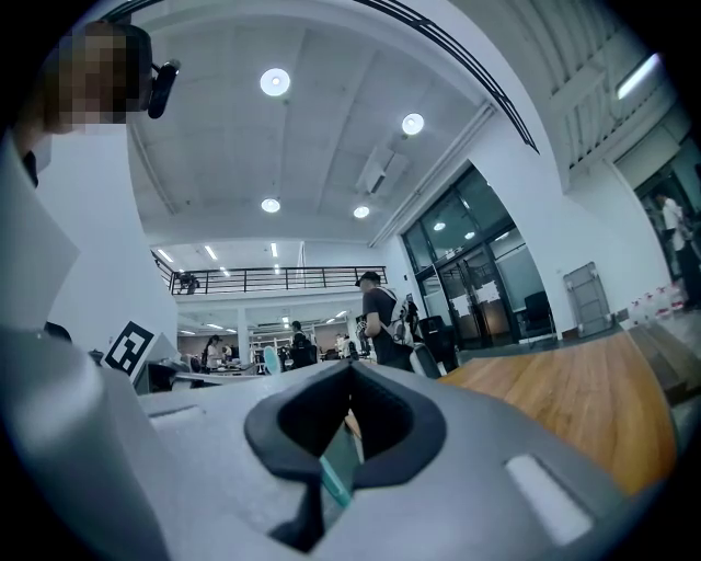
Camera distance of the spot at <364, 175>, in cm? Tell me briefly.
The z-distance from the camera to the spot at <364, 175> is 443.4 cm.

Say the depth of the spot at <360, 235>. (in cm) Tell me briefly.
The spot at <360, 235> is at a depth of 699.5 cm.

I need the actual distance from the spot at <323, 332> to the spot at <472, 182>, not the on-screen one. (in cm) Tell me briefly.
Measured point to point, the spot at <323, 332> and the spot at <472, 182> are 700.5 cm apart.

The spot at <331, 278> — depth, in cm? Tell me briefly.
The spot at <331, 278> is at a depth of 598.5 cm.

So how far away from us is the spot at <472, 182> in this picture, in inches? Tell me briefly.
Looking through the camera, the spot at <472, 182> is about 139.2 in away.

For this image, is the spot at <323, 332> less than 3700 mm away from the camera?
No.

